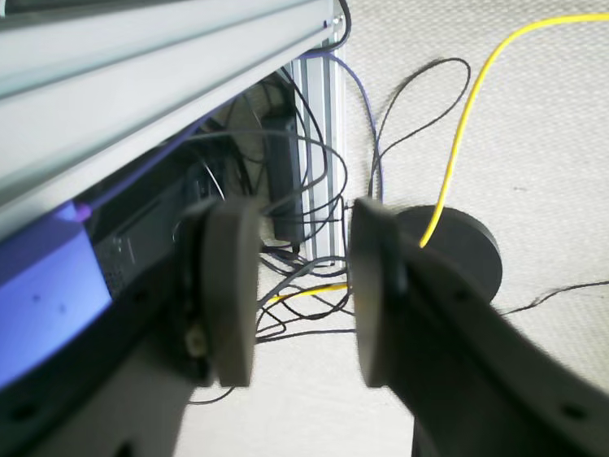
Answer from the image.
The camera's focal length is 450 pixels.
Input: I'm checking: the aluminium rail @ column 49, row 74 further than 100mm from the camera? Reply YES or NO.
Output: YES
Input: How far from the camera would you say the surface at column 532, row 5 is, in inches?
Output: about 23in
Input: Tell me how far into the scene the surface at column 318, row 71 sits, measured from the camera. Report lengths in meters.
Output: about 0.66m
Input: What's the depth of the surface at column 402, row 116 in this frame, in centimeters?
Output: about 70cm
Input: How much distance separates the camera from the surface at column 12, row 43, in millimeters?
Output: about 161mm
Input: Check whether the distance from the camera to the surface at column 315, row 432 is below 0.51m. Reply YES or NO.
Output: NO
